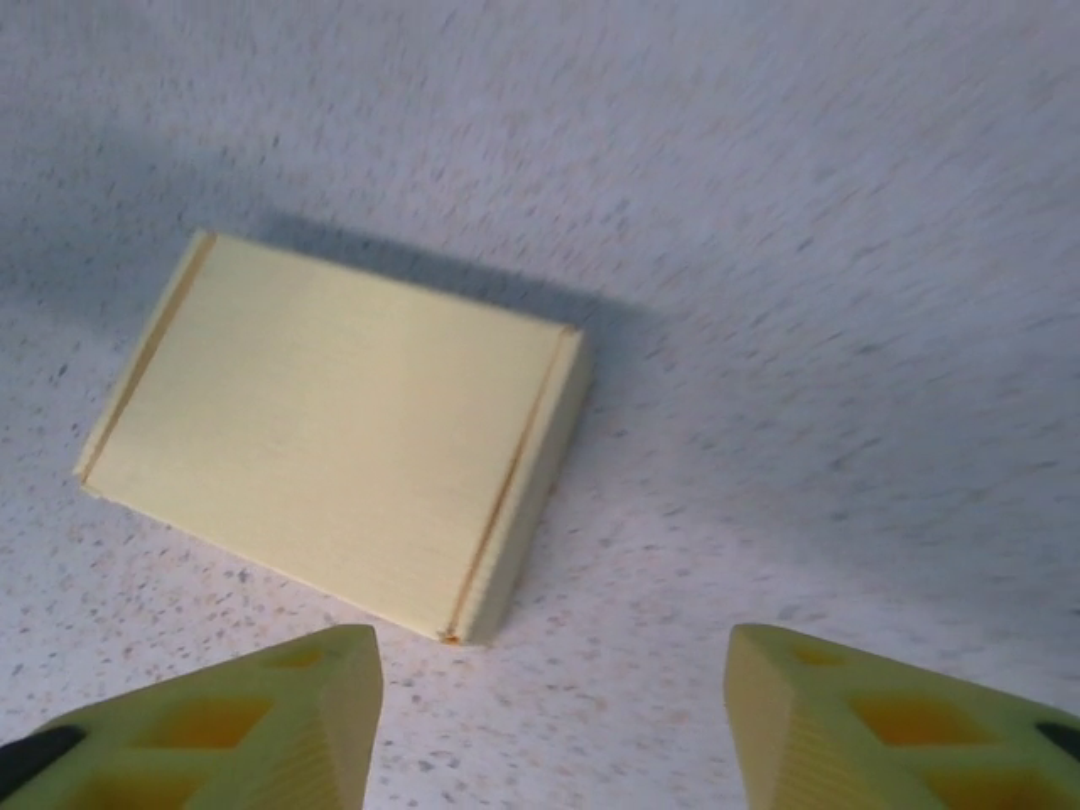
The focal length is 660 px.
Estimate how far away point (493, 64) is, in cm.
30.2
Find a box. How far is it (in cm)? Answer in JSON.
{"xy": [355, 429], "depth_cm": 21.1}
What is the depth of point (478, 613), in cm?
19.2
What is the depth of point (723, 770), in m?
0.202
